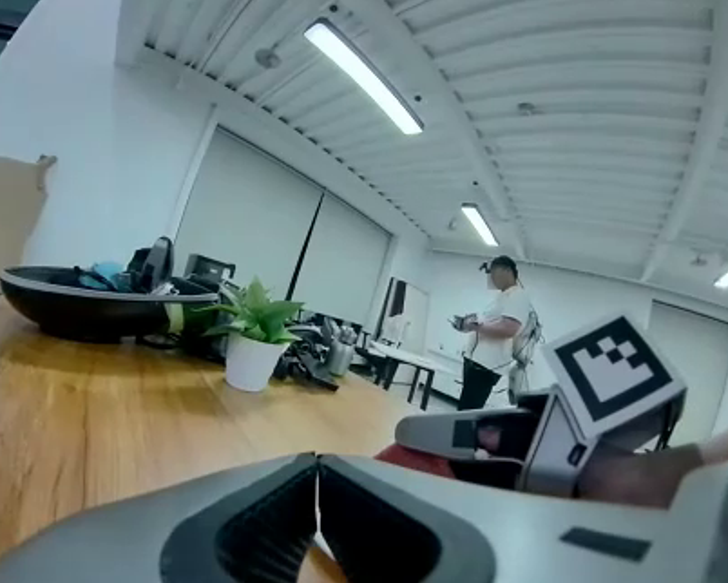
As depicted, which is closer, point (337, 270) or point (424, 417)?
point (424, 417)

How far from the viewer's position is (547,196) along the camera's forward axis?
2879 mm

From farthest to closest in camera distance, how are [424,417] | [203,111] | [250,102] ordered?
1. [250,102]
2. [203,111]
3. [424,417]

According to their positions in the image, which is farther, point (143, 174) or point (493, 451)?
point (143, 174)

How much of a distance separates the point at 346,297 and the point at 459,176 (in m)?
2.47

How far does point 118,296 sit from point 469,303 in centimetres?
471.9

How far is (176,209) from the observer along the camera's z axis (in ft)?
7.94

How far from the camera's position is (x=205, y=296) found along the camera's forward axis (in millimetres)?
446

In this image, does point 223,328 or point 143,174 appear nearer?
point 223,328

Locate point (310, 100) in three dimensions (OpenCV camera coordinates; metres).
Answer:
(-0.497, -2.058, 2.607)

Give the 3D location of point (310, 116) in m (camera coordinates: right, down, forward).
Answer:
(-0.553, -2.047, 2.891)

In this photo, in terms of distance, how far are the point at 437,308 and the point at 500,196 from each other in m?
2.33

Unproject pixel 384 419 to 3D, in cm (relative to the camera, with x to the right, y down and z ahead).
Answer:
(5.0, 26.9, 54.5)

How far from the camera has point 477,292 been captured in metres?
4.51

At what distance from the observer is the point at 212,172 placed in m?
2.76

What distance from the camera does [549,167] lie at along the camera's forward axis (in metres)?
2.45

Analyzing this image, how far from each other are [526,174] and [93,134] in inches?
171.05

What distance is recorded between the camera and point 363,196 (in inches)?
165.50

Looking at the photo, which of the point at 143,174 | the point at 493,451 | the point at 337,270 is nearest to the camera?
the point at 493,451

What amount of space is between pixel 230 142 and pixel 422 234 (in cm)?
383.5

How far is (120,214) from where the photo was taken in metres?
2.02

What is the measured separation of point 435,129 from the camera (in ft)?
8.48

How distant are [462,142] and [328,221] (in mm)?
2238
